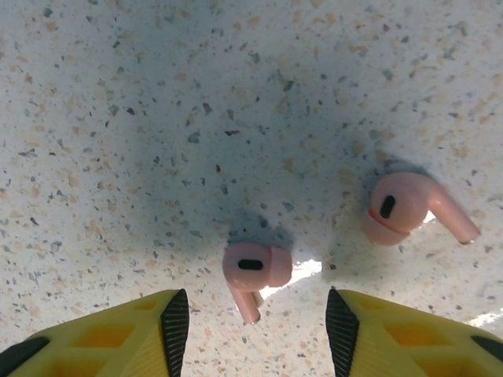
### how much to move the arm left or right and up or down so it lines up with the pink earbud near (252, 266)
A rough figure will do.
0 centimeters left, then 1 centimeter up

